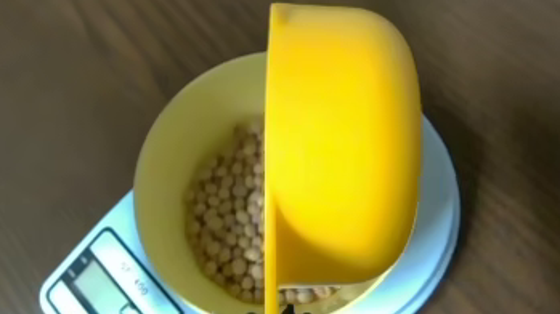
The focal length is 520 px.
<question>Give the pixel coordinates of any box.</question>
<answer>Not visible.</answer>
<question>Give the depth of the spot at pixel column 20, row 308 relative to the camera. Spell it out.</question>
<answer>Two hundred ninety-nine millimetres.</answer>
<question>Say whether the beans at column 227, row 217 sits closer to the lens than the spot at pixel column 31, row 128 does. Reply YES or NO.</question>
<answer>YES.</answer>
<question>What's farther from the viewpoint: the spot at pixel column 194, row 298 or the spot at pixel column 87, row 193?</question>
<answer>The spot at pixel column 87, row 193.</answer>
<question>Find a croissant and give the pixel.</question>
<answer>Not visible.</answer>
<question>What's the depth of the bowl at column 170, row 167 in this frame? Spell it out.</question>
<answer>Two hundred forty-five millimetres.</answer>
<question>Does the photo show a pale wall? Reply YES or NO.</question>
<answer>NO.</answer>
